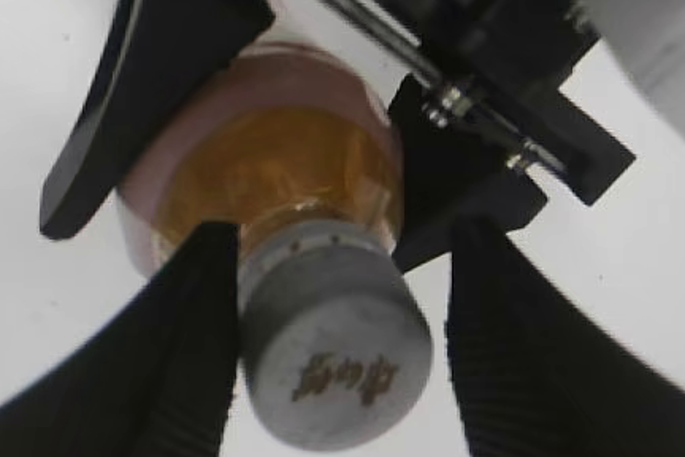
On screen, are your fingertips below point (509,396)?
No.
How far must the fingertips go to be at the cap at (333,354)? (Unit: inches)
0.5 inches.
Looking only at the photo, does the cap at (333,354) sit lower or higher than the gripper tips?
Lower.
